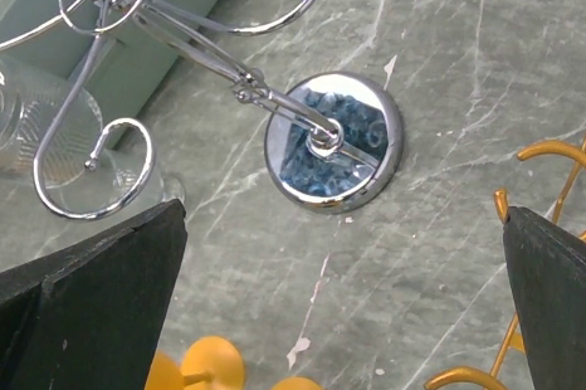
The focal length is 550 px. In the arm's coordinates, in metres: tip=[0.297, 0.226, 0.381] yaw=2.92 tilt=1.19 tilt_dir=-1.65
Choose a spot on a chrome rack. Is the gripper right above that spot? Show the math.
Chrome rack: at (335, 140)
Spot straight below the gripper: (500, 283)
Offset right in the picture ≈ -0.145 m
Offset up in the picture ≈ 0.138 m
Picture right, in the arm's axes = (cos(yaw), sin(yaw)) = (cos(2.92), sin(2.92)) = (-0.976, 0.220)
Picture up, in the arm's axes = (-sin(yaw), cos(yaw)) = (-0.220, -0.976)
Move = offset right × picture right + offset up × picture up = -0.145 × (-0.976, 0.220) + 0.138 × (-0.220, -0.976) = (0.111, -0.167) m
Target = tip + move = (0.297, 0.226) + (0.111, -0.167) = (0.408, 0.059) m
Distance to move = √(0.111² + (-0.167)²) = 0.201 m
Lined up (within 0.02 m)? 0.201 ≥ 0.02, so no
